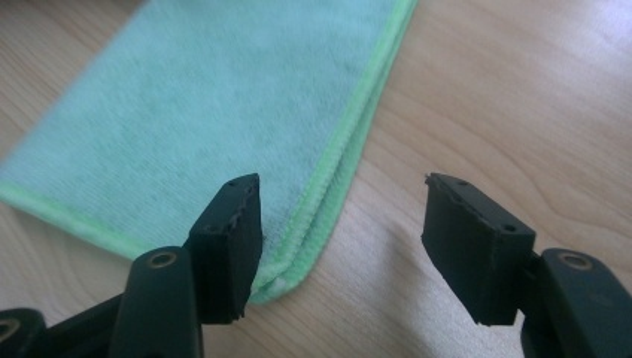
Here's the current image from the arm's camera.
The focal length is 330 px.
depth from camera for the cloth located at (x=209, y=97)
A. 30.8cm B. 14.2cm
B

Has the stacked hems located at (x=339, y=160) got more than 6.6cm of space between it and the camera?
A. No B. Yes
B

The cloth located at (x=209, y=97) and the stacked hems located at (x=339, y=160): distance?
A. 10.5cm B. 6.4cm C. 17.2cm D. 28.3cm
B

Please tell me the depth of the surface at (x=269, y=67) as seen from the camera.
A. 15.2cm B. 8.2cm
A

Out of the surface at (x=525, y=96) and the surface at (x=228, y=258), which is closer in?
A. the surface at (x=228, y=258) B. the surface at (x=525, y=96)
A

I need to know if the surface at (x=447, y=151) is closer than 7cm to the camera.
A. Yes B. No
B

